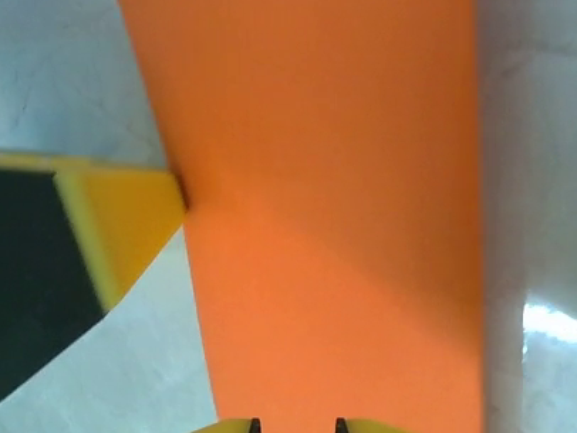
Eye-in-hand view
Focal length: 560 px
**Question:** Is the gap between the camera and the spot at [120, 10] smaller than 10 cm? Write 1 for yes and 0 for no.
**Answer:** 0

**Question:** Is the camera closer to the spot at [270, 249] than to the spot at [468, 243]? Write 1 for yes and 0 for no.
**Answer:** 0

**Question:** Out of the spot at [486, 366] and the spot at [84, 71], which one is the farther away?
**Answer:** That's the spot at [84, 71].

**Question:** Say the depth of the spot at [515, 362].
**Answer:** It's 11.7 cm away.

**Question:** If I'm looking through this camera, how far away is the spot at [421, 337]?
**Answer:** Roughly 12.9 cm from the viewpoint.

